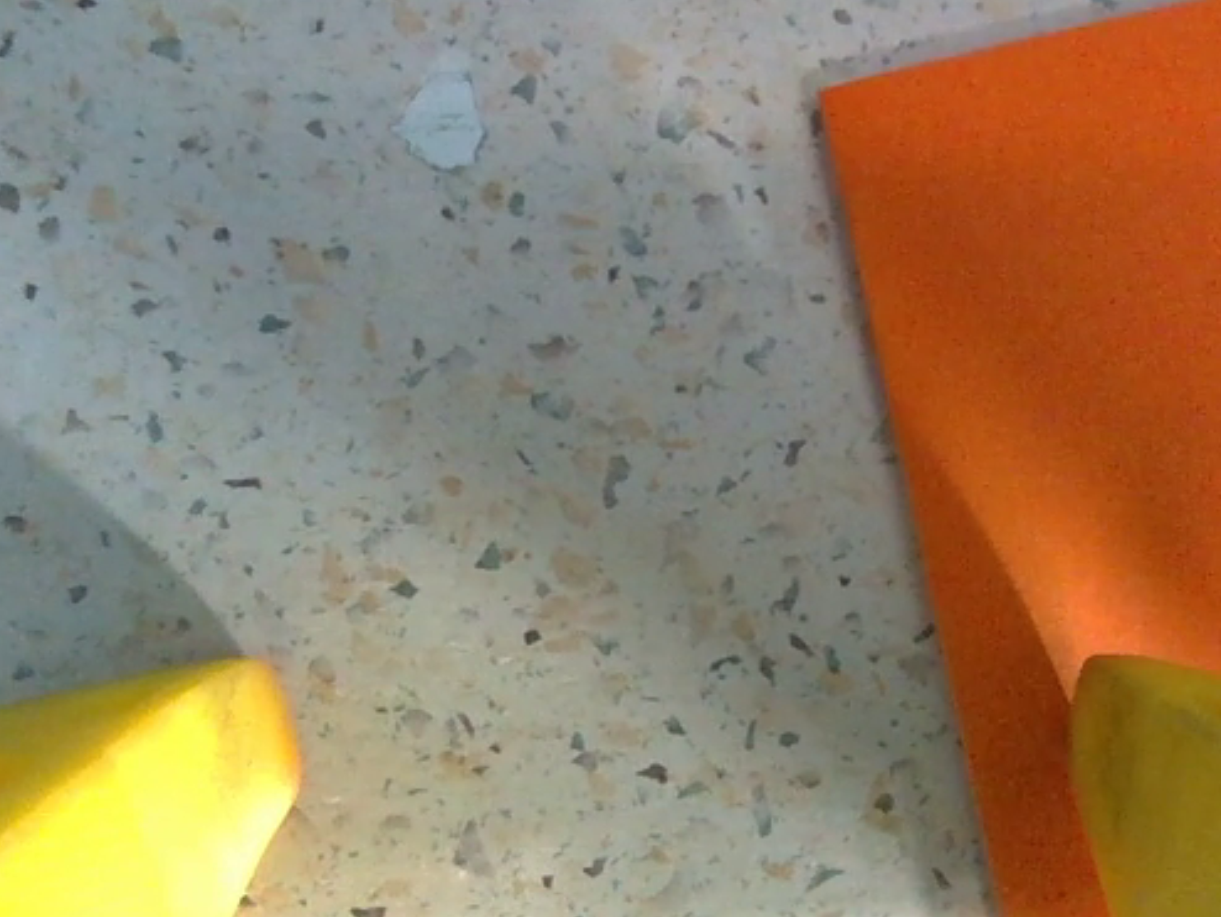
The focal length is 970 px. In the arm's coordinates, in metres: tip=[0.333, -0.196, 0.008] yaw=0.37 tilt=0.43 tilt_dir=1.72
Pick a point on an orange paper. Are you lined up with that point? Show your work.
Orange paper: pixel (1150, 236)
Going straight down, the gripper lands at: (665, 703)
Offset right in the picture ≈ 0.047 m
Offset up in the picture ≈ 0.046 m
Picture right, in the arm's axes = (cos(yaw), sin(yaw)) = (cos(0.37), sin(0.37)) = (0.932, 0.362)
Picture up, in the arm's axes = (-sin(yaw), cos(yaw)) = (-0.362, 0.932)
Move = offset right * picture right + offset up * picture up = 0.047 * (0.932, 0.362) + 0.046 * (-0.362, 0.932) = (0.027, 0.060) m
New position = tip + move = (0.333, -0.196) + (0.027, 0.060) = (0.360, -0.136) m
Length of the move = sqrt(0.027^2 + 0.060^2) = 0.066 m
Lined up (within 0.02 m)? 0.066 >= 0.02, so no
